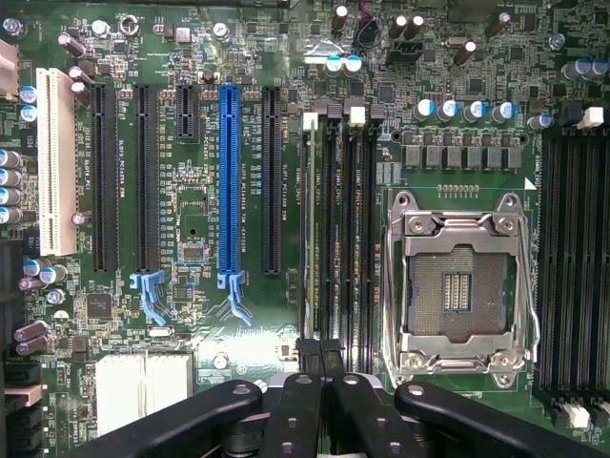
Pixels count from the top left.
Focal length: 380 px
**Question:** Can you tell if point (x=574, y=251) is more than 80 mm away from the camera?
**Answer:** yes

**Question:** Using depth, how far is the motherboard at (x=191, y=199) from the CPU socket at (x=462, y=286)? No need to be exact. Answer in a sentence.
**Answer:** I get 146 mm.

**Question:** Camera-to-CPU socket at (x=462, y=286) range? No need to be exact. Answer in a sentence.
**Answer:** Its depth is about 193 mm.

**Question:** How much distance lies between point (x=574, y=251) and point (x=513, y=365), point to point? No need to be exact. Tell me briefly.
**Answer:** Best guess: 68 mm.

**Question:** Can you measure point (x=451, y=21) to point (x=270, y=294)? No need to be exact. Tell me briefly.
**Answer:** 167 mm or so.

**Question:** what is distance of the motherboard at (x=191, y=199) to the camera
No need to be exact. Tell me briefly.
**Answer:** Depth: 189 mm.

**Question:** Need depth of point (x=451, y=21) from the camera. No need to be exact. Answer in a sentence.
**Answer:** It's about 189 mm away.

